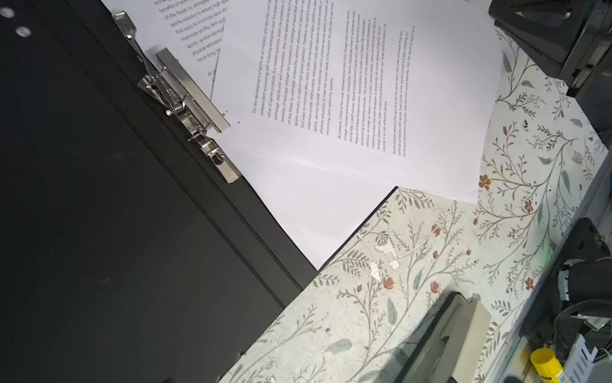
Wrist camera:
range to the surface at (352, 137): 32.2 cm
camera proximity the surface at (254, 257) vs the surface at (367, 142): The surface at (254, 257)
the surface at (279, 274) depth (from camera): 27.1 cm
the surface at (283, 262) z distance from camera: 27.4 cm
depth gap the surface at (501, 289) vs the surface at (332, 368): 7.5 cm
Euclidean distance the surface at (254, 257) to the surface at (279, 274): 2.5 cm
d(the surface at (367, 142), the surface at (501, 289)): 22.5 cm
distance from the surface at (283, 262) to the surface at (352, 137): 13.5 cm
